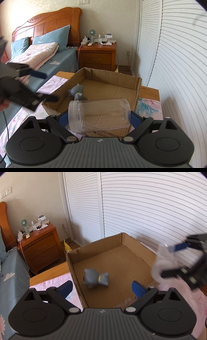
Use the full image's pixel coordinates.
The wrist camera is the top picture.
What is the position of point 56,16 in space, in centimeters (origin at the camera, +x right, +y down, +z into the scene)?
(-64.2, -106.5, 102.6)

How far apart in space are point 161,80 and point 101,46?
2.699ft

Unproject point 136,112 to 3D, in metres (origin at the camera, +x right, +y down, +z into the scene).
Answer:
(0.124, 0.081, 0.308)

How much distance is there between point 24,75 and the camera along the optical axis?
181mm

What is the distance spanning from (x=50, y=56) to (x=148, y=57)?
1.04 m

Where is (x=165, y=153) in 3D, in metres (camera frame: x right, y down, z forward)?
(0.036, 0.036, 0.035)

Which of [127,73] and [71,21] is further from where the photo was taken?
[127,73]

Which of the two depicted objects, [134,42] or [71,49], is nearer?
[71,49]

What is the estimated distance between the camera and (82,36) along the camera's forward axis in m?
1.30

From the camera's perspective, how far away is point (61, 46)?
3.495 feet

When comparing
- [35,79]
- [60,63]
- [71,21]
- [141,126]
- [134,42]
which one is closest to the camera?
[141,126]

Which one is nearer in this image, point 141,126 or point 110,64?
point 141,126

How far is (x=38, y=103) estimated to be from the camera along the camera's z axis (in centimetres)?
13.8

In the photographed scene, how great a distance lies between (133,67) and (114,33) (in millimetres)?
635

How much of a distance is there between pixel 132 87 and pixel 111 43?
101.1 centimetres

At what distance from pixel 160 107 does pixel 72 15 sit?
142.6 centimetres

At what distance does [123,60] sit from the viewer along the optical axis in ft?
4.95

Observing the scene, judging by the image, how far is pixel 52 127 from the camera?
0.219 ft

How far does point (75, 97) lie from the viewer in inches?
11.54

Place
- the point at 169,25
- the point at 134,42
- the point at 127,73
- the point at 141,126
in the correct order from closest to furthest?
1. the point at 141,126
2. the point at 169,25
3. the point at 134,42
4. the point at 127,73

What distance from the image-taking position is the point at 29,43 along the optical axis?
49.98 inches

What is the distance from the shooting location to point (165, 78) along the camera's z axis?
0.46 metres

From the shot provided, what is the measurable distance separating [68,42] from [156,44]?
3.712 ft
